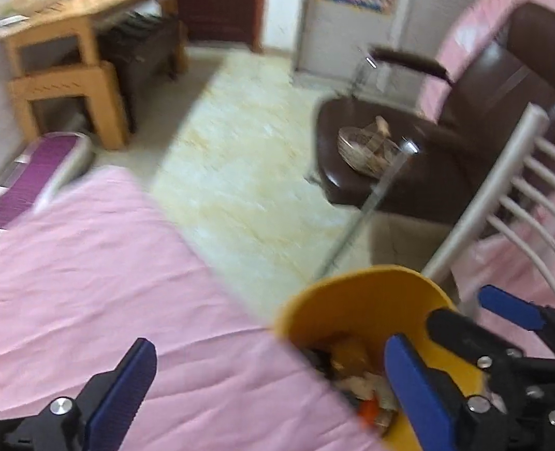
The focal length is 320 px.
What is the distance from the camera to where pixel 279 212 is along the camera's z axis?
1.268 metres

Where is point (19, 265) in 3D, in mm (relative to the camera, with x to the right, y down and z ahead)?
(-190, 24, 176)

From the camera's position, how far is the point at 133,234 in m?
0.208

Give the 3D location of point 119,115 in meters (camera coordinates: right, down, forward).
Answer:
(-0.738, -0.539, 1.312)

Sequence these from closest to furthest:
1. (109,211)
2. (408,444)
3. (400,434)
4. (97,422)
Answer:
(97,422)
(109,211)
(408,444)
(400,434)

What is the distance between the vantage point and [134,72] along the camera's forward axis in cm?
128.8

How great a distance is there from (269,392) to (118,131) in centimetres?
151.4

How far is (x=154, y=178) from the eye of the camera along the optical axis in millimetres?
1309

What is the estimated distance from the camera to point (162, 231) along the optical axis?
214 mm

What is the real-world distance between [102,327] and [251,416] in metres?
0.101

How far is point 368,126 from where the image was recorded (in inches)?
36.57

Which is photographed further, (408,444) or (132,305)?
(408,444)

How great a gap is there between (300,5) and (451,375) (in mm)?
2037

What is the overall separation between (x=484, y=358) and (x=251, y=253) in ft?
3.391

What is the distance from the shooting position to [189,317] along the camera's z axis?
0.176 meters

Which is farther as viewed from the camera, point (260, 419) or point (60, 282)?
point (60, 282)

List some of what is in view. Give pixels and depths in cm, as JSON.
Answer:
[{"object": "pink bedspread", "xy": [58, 317], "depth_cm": 16.0}]

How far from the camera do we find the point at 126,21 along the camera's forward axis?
1.531 meters
